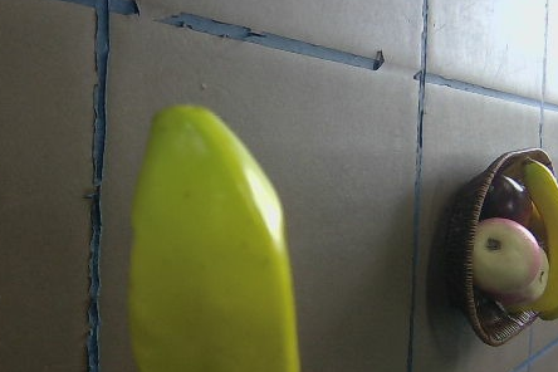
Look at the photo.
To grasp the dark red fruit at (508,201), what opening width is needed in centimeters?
4.5 cm.

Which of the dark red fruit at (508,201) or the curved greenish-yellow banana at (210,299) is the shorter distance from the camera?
The curved greenish-yellow banana.

